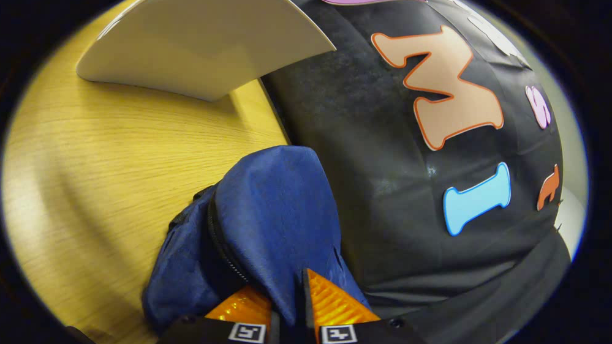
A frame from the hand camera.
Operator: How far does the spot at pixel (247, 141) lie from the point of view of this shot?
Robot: 29.1 centimeters
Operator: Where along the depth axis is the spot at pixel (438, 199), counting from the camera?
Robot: 45.0 centimeters
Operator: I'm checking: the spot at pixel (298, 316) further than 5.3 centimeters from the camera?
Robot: yes
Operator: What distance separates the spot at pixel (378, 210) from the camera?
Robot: 50.7 centimeters
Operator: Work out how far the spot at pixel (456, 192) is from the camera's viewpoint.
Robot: 43.0 centimeters
